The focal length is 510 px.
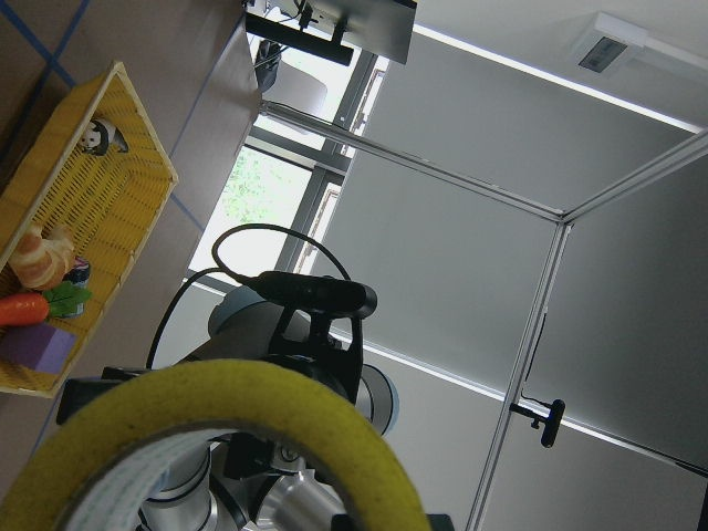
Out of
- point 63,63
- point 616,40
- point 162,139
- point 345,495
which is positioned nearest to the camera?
point 345,495

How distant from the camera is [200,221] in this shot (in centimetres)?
129.8

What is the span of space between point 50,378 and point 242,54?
2.575 feet

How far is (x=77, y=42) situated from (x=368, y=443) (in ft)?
2.217

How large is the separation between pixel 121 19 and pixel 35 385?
0.509 metres

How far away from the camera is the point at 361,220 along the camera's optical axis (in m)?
2.595

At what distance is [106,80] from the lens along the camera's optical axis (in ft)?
1.934

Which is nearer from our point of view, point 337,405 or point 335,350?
point 337,405

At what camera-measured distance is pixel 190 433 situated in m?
0.113

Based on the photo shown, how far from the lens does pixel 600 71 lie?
2592 mm

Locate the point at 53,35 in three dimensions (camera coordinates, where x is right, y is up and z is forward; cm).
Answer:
(-33.3, 25.7, 56.6)

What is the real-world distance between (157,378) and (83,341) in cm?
74.7

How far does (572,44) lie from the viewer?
2560 mm

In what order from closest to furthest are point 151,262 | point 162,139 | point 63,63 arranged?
point 63,63 → point 162,139 → point 151,262

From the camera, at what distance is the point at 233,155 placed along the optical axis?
1.363m

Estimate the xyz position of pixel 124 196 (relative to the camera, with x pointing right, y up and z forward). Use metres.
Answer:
(-0.367, 0.114, 0.821)

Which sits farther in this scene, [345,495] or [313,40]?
[313,40]

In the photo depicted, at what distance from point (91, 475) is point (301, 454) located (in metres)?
0.043

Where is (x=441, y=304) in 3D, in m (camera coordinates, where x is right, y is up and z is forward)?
(0.439, -0.185, 2.564)

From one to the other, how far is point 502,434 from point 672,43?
202.5 cm

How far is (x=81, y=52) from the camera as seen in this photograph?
62.2 centimetres

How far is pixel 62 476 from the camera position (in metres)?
0.104

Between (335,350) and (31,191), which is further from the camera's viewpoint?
(31,191)
